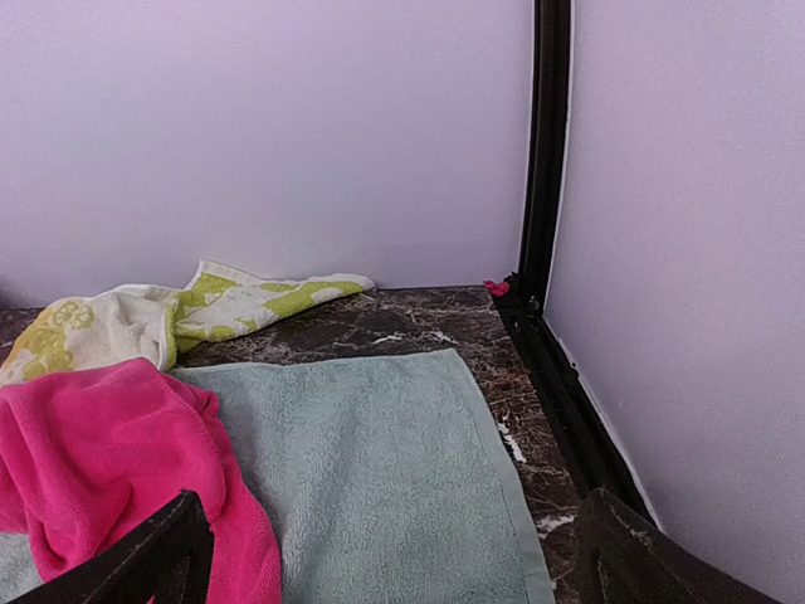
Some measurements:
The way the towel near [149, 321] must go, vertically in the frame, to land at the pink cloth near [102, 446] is down.
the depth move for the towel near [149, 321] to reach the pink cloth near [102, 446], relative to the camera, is closer
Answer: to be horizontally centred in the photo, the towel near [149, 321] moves right.
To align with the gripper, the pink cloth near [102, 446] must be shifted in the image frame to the right.
